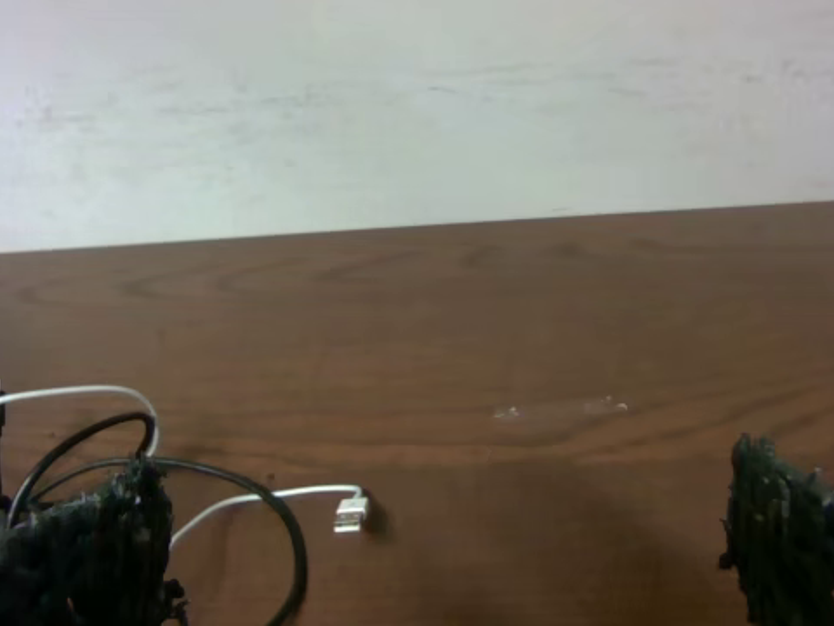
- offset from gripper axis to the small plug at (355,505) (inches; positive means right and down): (-1.8, 5.9)
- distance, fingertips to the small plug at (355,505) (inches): 8.8
